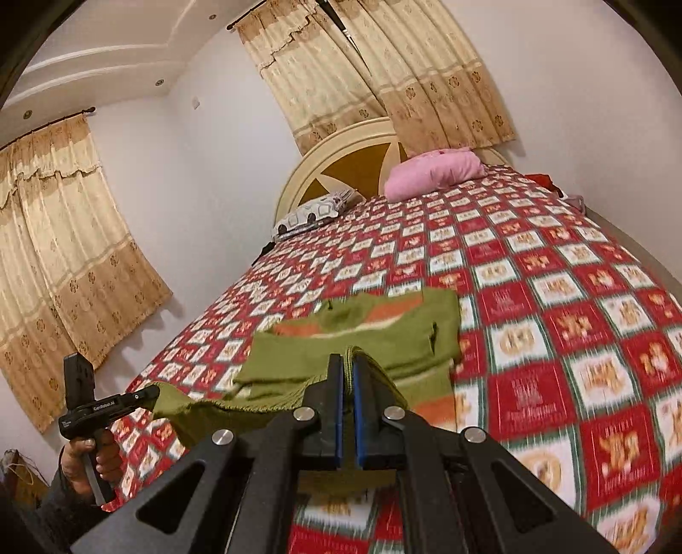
Give a pixel on the cream headboard, and its distance along the optical axis in m.
(341, 166), 1.73 metres
The spot at (322, 405) or the spot at (191, 310), farther from camera?
the spot at (191, 310)
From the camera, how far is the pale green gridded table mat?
not in view
How much distance separates the camera from the pink pillow?
1.13 metres
